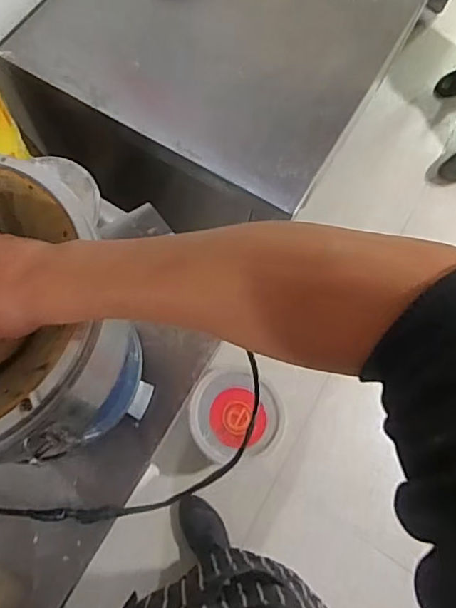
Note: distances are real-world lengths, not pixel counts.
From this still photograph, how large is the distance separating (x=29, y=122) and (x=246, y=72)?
19.50 inches

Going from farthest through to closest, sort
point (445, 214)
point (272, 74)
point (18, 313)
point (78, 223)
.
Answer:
point (445, 214), point (272, 74), point (78, 223), point (18, 313)

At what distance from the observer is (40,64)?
824mm

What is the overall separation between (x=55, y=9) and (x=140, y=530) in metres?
1.203

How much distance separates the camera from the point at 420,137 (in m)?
1.821

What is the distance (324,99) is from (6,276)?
0.664 m

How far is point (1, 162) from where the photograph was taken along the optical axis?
38.5 cm

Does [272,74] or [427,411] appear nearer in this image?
[427,411]

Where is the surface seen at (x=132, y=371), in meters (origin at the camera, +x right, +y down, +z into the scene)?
(-0.135, 0.088, 0.719)

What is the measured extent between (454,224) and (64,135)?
1.304 m

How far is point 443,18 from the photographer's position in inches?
76.32

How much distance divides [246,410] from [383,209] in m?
0.843

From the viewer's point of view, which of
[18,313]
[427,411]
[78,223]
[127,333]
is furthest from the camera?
[127,333]

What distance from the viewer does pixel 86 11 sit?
878 mm

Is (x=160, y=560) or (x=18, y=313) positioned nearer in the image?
(x=18, y=313)

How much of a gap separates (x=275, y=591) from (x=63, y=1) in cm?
98.4

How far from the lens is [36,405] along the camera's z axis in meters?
0.340

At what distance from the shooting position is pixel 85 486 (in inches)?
28.40

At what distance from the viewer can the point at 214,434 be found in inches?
50.97

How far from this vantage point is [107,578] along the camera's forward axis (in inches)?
51.09

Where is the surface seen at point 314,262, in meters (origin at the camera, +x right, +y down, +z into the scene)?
(0.043, -0.023, 0.263)

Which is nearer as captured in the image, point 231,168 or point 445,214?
point 231,168

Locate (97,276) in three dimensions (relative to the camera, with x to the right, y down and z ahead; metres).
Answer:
(-0.083, -0.019, 0.316)
